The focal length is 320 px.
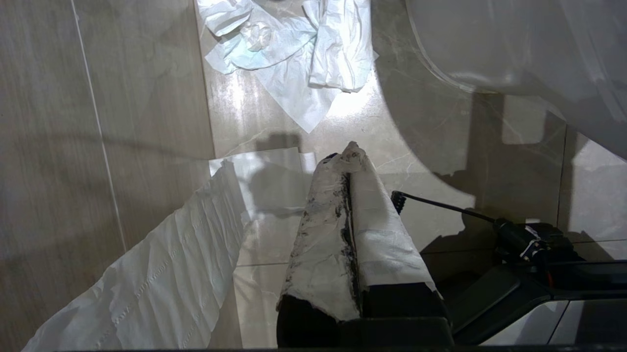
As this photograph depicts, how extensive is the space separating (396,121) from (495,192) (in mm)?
230

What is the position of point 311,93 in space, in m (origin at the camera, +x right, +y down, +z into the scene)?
(-0.006, -0.149, 0.548)

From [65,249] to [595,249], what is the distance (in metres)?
0.828

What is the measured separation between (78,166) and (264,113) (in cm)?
34.0

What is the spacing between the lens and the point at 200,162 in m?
0.510

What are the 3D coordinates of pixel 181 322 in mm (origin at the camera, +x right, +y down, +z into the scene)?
(-86, 92, 202)

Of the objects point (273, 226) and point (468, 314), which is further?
point (273, 226)

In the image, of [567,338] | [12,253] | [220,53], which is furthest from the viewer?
[220,53]

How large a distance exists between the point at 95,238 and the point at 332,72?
38.5 cm

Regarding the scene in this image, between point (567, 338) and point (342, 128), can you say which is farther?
point (342, 128)

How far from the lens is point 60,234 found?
23.0 cm

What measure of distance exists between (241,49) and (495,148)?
0.474m

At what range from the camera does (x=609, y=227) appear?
60.3 cm

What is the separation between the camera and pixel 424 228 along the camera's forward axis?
0.601 m

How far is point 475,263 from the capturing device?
2.026ft

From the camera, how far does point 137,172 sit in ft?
1.098

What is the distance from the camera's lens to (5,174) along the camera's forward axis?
195mm

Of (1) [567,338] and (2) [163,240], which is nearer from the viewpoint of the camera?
(2) [163,240]

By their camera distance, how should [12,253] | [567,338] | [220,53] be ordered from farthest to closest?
1. [220,53]
2. [567,338]
3. [12,253]

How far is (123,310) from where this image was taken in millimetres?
149

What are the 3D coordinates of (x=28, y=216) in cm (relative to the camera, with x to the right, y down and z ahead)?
(-19.0, 2.4, 20.7)

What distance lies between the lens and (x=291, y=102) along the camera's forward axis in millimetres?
553

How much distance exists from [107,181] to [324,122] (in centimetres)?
35.9
